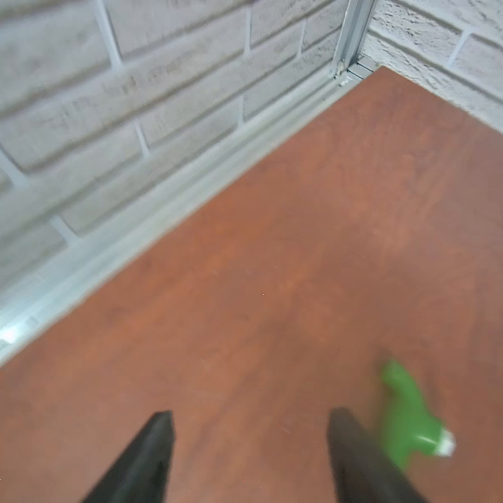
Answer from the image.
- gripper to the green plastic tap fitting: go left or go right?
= right
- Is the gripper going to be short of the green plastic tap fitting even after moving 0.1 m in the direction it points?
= no
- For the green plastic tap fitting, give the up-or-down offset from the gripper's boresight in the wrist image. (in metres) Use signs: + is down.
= +0.112
